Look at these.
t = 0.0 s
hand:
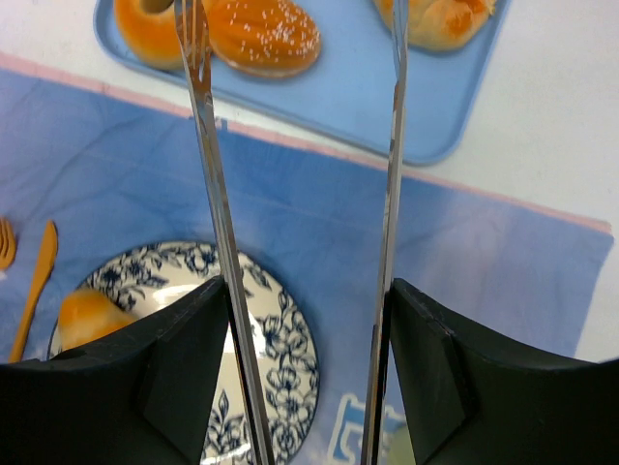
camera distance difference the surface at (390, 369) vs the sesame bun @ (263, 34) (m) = 0.056
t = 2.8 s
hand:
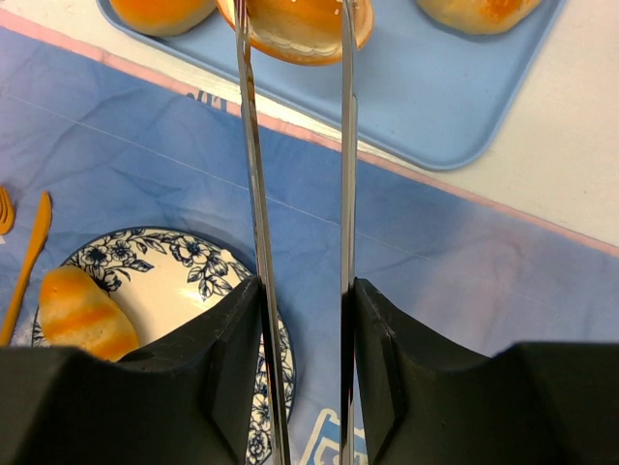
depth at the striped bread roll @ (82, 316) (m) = 0.268
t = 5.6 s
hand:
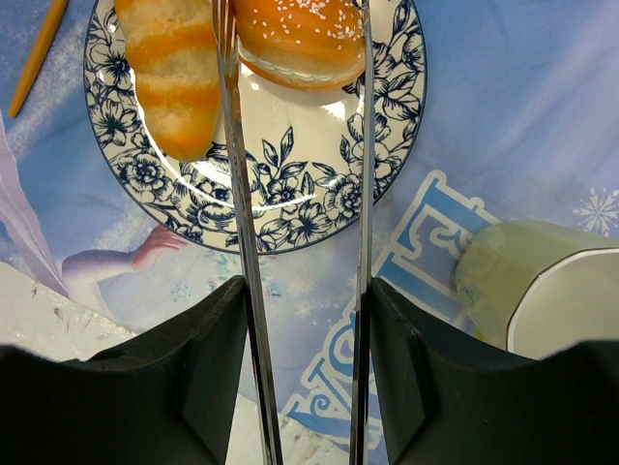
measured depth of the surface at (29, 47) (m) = 0.264
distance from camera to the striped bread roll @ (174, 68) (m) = 0.217
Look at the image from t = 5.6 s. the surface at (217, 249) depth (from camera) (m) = 0.257
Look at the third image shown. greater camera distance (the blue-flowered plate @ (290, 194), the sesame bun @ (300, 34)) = blue-flowered plate
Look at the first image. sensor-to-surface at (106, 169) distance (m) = 0.313
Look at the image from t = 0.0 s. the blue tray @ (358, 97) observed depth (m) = 0.307
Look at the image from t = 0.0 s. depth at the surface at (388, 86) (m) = 0.306
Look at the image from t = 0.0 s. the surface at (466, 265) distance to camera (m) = 0.310
